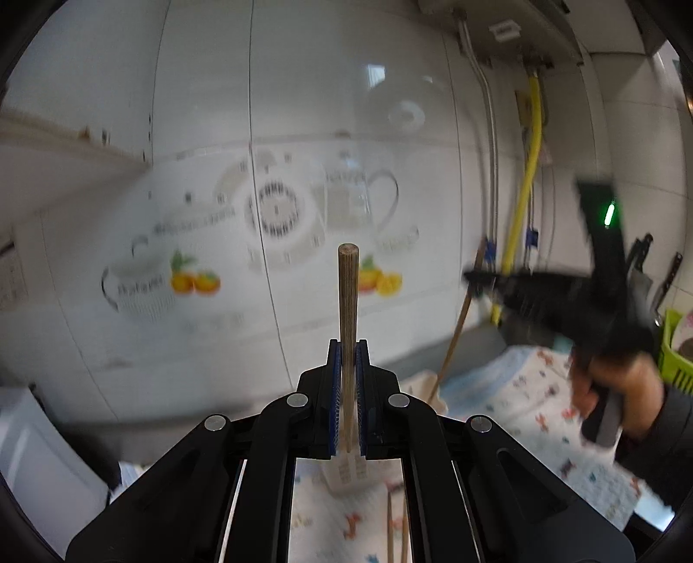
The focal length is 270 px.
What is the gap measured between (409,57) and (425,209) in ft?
0.858

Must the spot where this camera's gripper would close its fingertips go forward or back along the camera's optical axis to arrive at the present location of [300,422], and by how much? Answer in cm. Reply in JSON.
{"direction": "back", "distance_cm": 5.9}

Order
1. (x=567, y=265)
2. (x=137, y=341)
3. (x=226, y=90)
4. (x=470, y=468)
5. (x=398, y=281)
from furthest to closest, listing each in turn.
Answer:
(x=567, y=265)
(x=398, y=281)
(x=137, y=341)
(x=226, y=90)
(x=470, y=468)

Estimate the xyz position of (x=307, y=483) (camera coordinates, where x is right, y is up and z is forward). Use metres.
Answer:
(-0.065, -0.319, 0.325)

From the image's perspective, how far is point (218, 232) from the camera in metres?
0.287

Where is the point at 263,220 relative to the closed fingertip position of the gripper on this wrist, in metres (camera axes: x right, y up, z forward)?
(-0.103, 0.107, 0.175)

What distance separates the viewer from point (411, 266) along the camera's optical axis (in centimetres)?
41.4

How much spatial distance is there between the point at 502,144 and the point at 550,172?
0.669 feet

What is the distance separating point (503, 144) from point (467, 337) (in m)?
0.408

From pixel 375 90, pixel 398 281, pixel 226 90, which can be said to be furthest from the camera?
pixel 398 281

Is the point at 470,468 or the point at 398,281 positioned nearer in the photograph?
the point at 470,468

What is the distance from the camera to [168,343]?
0.292 metres

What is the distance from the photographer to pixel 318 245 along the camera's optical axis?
13.53 inches

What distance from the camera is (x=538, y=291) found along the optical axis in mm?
148

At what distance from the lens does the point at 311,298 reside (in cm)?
36.1

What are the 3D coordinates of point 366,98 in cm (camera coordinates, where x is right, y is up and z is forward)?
(2.4, 25.1, 30.6)

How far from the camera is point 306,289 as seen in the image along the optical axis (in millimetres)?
355

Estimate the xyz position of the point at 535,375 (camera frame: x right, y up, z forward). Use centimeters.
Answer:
(42.9, -22.0, 47.9)

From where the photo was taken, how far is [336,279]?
36.8 cm

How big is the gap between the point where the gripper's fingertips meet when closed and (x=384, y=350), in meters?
0.329

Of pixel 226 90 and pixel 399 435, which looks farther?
pixel 226 90

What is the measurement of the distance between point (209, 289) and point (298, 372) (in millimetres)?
183

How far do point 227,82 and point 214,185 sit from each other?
13.5 cm

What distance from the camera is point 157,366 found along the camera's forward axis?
0.292 m

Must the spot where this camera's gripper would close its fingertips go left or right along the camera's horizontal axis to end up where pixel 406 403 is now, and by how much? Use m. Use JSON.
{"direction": "right", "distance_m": 0.018}

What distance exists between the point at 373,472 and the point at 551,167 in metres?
0.745
